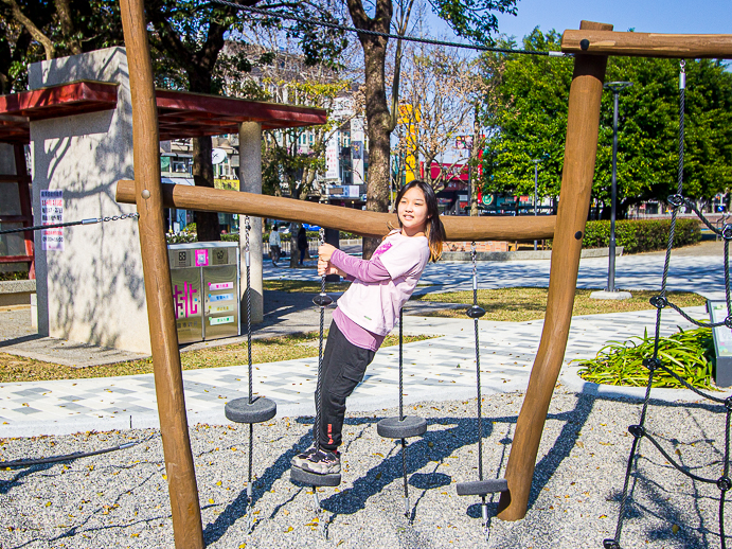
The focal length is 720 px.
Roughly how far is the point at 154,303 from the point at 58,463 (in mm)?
2097

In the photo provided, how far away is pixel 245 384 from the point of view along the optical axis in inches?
292

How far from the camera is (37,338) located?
423 inches

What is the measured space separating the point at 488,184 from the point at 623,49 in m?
37.1

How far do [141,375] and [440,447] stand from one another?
156 inches

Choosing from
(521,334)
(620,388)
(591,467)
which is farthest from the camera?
(521,334)

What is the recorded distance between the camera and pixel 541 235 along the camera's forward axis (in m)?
4.31

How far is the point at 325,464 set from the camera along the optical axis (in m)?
3.89

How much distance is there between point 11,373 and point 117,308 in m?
1.84

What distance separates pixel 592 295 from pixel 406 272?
12.7 meters

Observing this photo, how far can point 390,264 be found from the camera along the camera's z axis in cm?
393

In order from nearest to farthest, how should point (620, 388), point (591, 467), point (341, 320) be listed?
point (341, 320)
point (591, 467)
point (620, 388)

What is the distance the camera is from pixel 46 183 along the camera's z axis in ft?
35.0

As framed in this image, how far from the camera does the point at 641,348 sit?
25.9ft

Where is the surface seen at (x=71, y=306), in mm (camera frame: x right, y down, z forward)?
(-4318, 473, 10367)

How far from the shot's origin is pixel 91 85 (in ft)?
29.7

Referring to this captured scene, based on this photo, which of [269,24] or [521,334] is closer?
[521,334]

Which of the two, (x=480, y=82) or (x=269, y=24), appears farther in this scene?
(x=480, y=82)

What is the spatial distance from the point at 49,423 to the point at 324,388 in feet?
10.1

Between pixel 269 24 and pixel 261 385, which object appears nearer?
pixel 261 385

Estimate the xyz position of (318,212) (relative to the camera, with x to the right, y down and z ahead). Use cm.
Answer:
(-27, -35, 406)

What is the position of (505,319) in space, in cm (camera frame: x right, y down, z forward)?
(242, 78, 1255)

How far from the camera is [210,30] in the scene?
15139 mm
